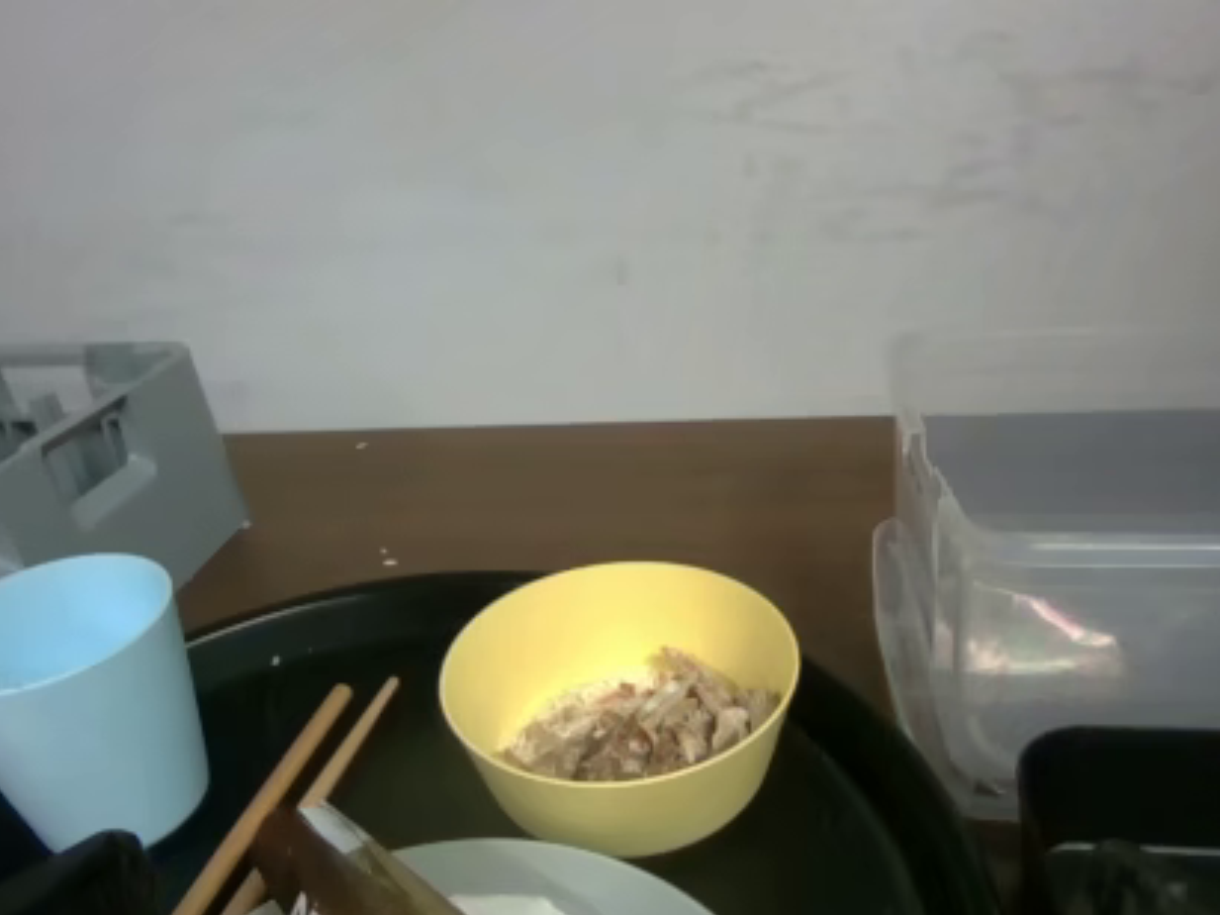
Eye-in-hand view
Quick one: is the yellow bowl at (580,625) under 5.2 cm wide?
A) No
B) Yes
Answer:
A
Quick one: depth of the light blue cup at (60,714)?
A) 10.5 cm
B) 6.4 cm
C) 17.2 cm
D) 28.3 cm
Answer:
D
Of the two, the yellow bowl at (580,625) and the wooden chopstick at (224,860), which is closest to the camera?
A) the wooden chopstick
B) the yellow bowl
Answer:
A
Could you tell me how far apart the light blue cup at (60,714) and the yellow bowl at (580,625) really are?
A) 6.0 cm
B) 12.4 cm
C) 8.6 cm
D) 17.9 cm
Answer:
D
